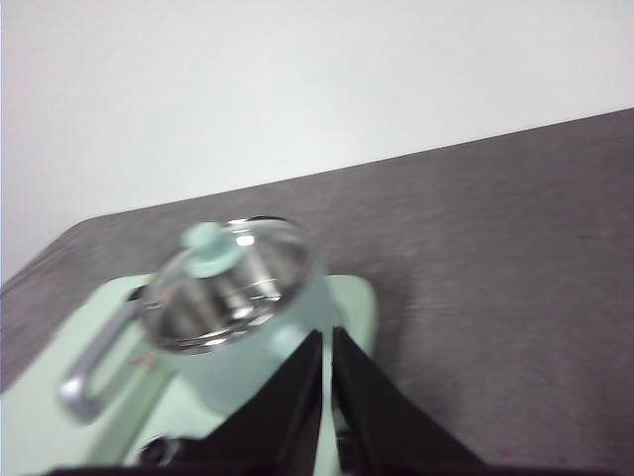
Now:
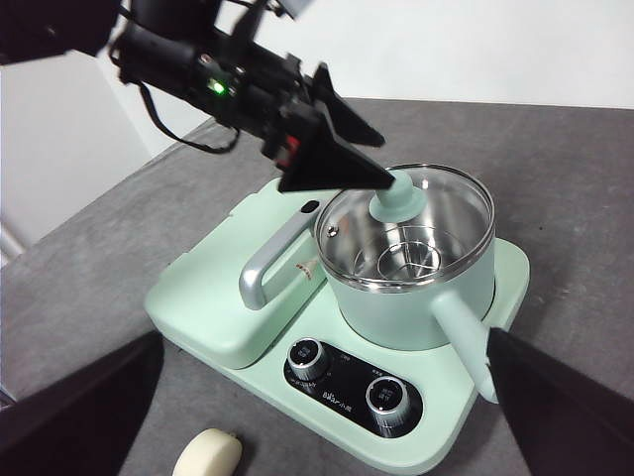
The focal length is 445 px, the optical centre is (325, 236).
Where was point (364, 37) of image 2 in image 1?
[185, 140]
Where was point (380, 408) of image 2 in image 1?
out of view
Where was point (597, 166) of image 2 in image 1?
[412, 199]
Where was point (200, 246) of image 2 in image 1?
[18, 380]
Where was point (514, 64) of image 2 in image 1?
[323, 136]
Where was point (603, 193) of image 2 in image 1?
[422, 218]
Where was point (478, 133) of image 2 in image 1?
[310, 199]
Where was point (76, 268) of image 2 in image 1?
out of view
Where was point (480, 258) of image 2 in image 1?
[311, 286]
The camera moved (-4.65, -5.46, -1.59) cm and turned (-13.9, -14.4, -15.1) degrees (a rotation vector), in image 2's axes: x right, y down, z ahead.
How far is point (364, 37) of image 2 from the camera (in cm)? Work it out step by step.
Match in image 1: (185, 140)
Lens distortion: small
With the camera's turn undone = (185, 140) rotated by (13.9, 14.4, 15.1) degrees = (339, 4)
Disparity in y = 4 - 37 = -33 px
Pixels from centre = 4 - 236 = -232 px
Depth = (focal length · move down - pixels from centre · move ahead) / disparity = (445 · (-5.46) - (-232) · (-1.59)) / (-33) = (-2429.7 - 368.88) / (-33) = -2798.58 / (-33) = 84.8 cm
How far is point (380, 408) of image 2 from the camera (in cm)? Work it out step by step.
Match in image 1: out of view, so can't triangulate
Depth ≈ 34.4 cm
